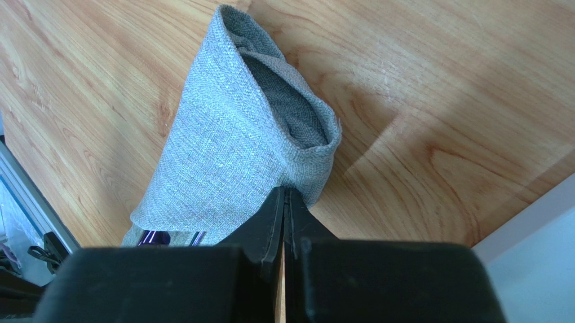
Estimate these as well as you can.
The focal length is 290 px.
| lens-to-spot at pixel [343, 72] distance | 125 mm |
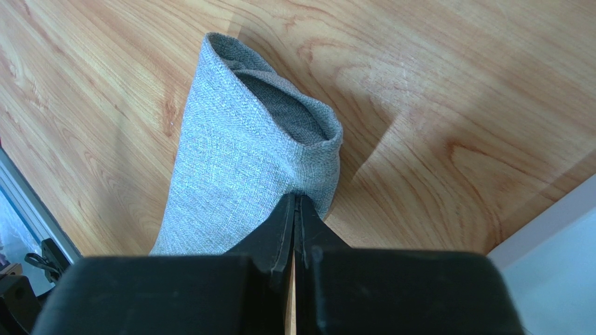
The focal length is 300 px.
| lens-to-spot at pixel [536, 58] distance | 93 mm |
